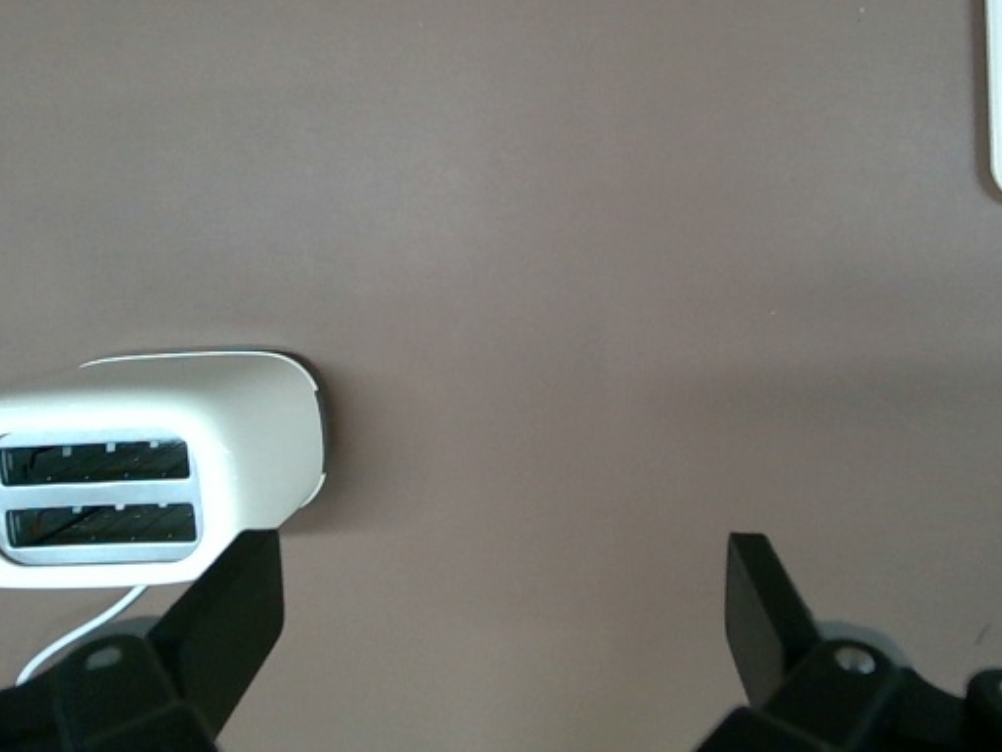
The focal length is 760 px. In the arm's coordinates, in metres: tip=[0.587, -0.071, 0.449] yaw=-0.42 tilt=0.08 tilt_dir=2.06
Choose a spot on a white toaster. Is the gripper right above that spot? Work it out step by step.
White toaster: at (114, 479)
Spot straight below the gripper: (574, 345)
Offset right in the picture: about -0.298 m
Offset up in the picture: about -0.069 m
Picture right, in the arm's axes = (cos(yaw), sin(yaw)) = (cos(-0.42), sin(-0.42)) = (0.913, -0.408)
Picture up, in the arm's axes = (-sin(yaw), cos(yaw)) = (0.408, 0.913)
Move = offset right * picture right + offset up * picture up = -0.298 * (0.913, -0.408) + (-0.069) * (0.408, 0.913) = (-0.300, 0.059) m
Goal = tip + move = (0.587, -0.071) + (-0.300, 0.059) = (0.287, -0.012) m
Distance to move = sqrt((-0.300)^2 + 0.059^2) = 0.306 m
Lined up (within 0.02 m)? 0.306 >= 0.02, so no
